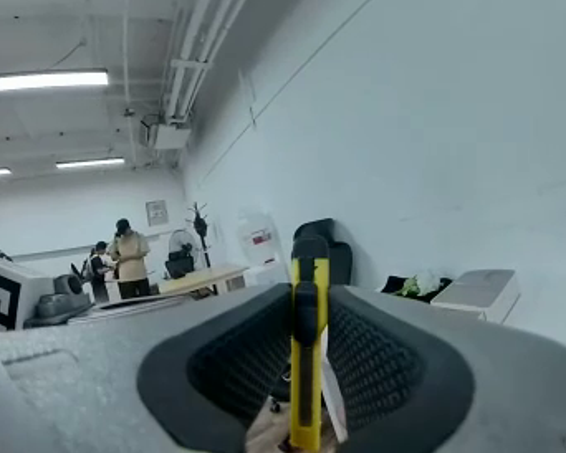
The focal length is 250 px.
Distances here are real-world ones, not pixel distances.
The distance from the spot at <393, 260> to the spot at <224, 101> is 2.60m.
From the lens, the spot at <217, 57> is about 2.74m away.
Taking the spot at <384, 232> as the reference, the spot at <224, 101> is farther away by 1.51m.
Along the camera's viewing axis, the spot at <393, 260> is 1.23m out.
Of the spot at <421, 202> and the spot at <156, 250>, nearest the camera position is the spot at <421, 202>.
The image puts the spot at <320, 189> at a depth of 1.59m.
